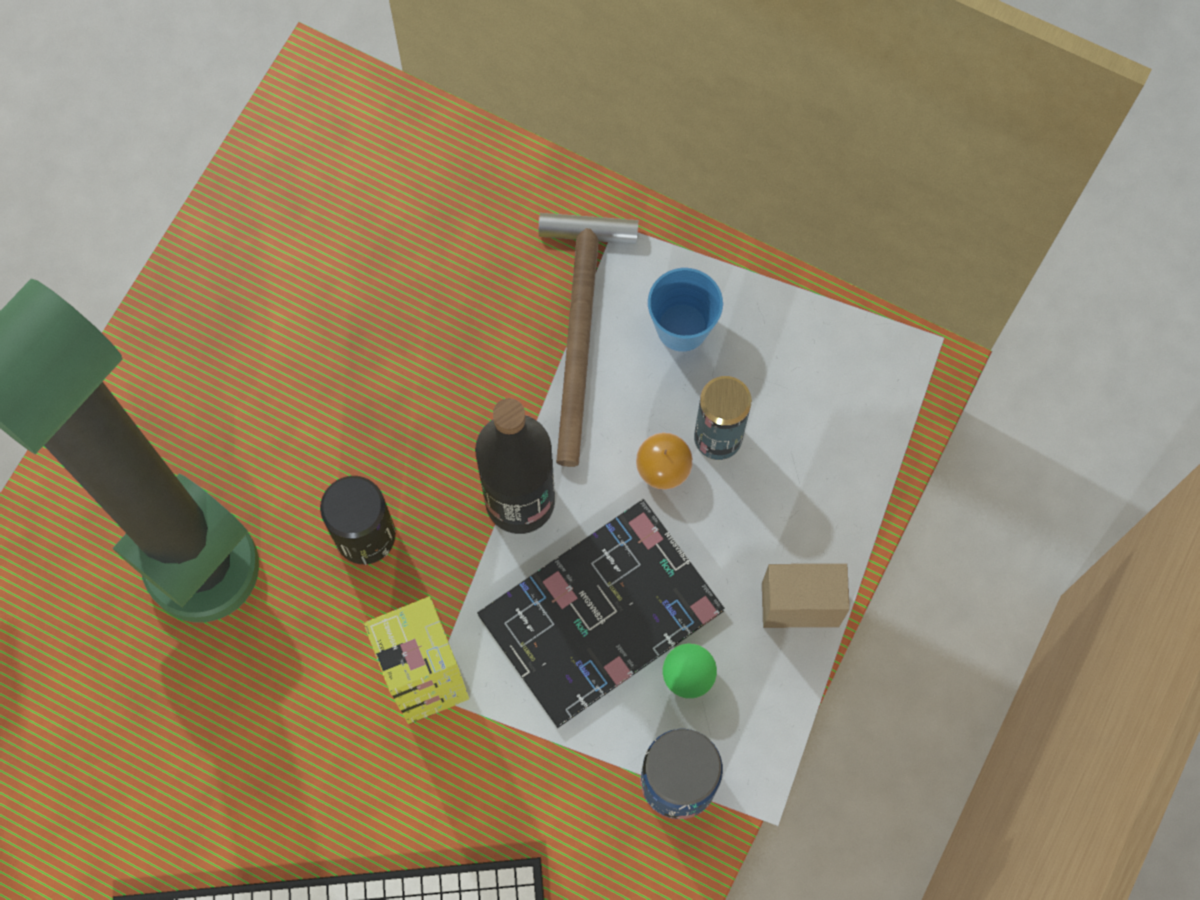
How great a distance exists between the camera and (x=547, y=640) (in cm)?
203.0

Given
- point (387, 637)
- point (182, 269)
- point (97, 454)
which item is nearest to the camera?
point (97, 454)

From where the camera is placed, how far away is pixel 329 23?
3081 millimetres

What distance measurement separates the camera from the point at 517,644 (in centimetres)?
202.9

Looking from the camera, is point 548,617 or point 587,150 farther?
point 587,150

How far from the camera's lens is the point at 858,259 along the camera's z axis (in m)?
2.555

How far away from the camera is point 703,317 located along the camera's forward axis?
2148mm

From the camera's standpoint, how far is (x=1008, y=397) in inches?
114.27

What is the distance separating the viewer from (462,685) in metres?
1.942

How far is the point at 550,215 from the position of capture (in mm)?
2161

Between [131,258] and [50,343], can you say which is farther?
[131,258]

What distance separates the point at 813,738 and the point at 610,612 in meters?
0.806

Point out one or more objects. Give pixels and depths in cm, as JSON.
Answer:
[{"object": "cup", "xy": [684, 307], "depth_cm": 215.2}, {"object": "can", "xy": [358, 519], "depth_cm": 195.8}]

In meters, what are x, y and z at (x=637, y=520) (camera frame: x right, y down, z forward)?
(0.040, 0.075, 2.069)

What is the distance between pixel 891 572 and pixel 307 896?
45.74 inches

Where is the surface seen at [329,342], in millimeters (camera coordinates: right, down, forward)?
(-299, -119, 2143)

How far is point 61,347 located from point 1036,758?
1.322 metres

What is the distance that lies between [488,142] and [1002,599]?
3.573 feet
